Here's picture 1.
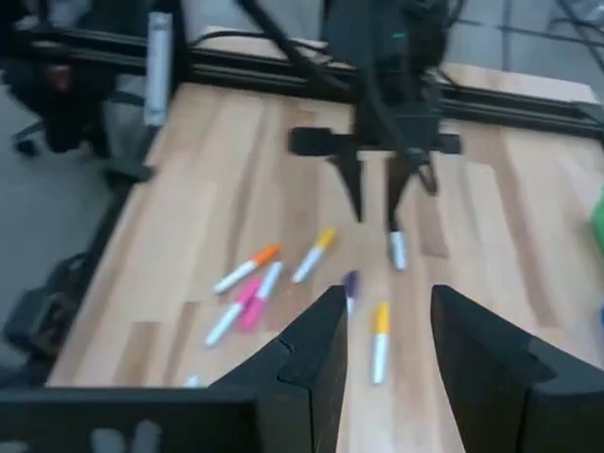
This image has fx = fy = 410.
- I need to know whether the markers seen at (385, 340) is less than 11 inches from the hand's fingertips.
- No.
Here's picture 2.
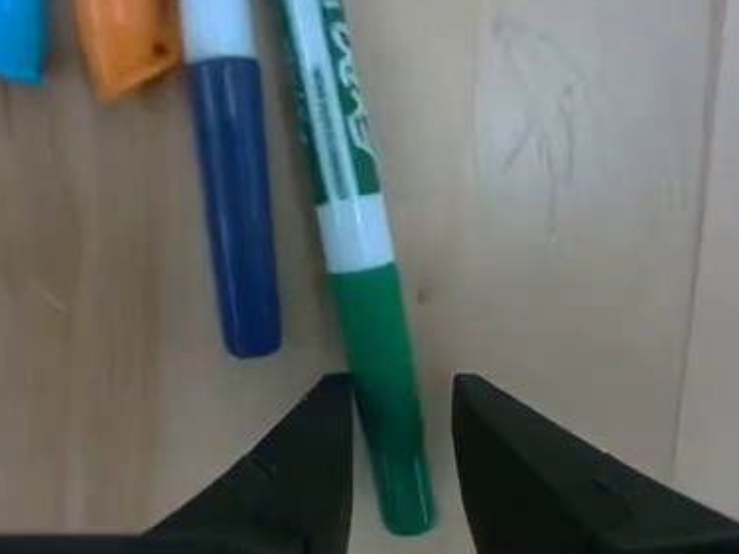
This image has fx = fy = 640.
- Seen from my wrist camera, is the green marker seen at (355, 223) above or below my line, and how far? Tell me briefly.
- A correction of 1.2 inches up.
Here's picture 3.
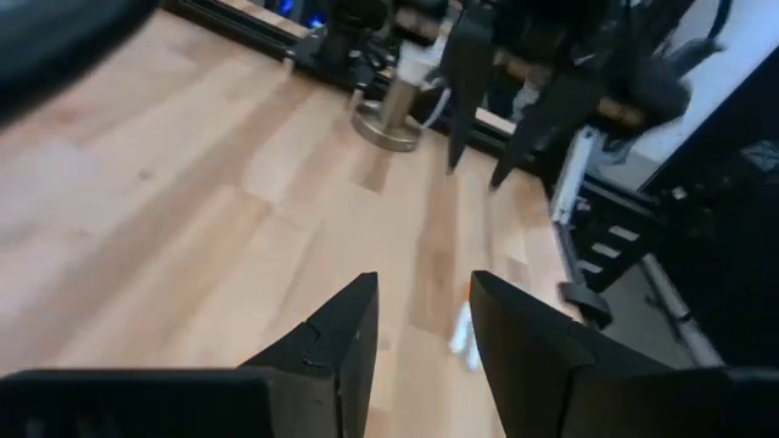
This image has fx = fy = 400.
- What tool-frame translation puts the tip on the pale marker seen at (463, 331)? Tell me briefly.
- Shift 1.9 inches right, 5.5 inches down and 7.0 inches forward.
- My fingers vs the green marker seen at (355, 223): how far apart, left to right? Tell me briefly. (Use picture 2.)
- Around 0.3 inches left.
